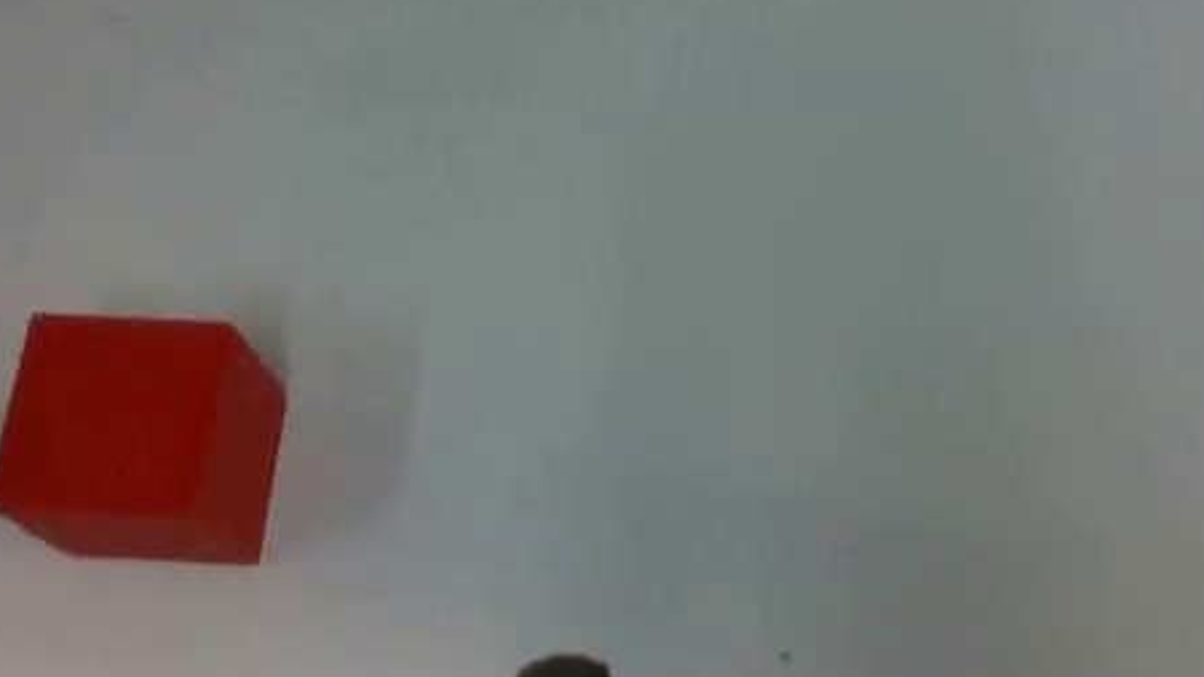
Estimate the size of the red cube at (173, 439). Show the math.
Actual size ≈ 6.4 cm
Endpoints: (4, 430), (277, 446)
Apparent size = √((277 - 4)² + (446 - 430)²) = 273 px
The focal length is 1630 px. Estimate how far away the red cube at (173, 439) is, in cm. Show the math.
Distance from the camera = focal length · actual size / apparent size = 1630 · 6.4 / 273 = 38.2 cm
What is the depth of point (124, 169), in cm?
45.0
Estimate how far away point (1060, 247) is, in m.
0.43
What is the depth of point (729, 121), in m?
0.45
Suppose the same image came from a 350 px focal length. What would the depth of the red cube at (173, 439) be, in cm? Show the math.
Distance from the camera = focal length · actual size / apparent size = 350 · 6.4 / 273 = 8.2 cm
